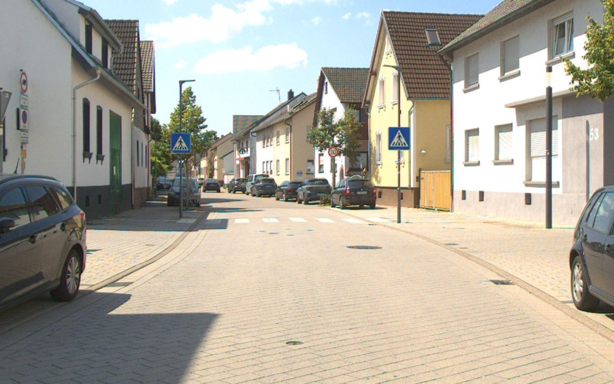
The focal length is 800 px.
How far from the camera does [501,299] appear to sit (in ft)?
32.7

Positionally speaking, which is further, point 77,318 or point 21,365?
point 77,318

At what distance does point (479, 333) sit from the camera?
7.77 m

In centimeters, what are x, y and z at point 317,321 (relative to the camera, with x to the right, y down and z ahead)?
(11, 129, 840)

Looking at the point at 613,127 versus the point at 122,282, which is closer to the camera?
the point at 122,282

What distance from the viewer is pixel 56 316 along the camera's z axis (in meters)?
9.24

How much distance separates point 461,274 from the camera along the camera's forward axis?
490 inches

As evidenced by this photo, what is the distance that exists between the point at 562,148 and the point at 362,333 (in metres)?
17.9

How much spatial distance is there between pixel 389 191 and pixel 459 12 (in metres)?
10.0

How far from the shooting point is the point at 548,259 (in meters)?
14.3

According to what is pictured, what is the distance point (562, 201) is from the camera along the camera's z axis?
23.8 m

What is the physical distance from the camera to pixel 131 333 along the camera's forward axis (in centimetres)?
796

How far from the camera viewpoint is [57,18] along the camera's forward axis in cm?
2493

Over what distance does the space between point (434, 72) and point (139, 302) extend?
3160 cm

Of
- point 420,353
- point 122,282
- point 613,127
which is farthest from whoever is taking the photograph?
point 613,127

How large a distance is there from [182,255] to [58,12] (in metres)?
12.1

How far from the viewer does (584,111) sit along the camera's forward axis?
73.5 ft

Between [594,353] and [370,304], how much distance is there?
308 cm

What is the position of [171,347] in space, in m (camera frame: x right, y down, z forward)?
(-1.21, 1.32, 7.21)

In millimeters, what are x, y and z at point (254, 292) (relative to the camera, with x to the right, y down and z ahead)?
(-681, 1255, 10546)

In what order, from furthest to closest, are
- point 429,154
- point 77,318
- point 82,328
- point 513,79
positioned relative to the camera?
point 429,154 > point 513,79 > point 77,318 > point 82,328

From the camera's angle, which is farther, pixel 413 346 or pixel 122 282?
pixel 122 282

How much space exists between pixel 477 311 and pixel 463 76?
82.6 feet
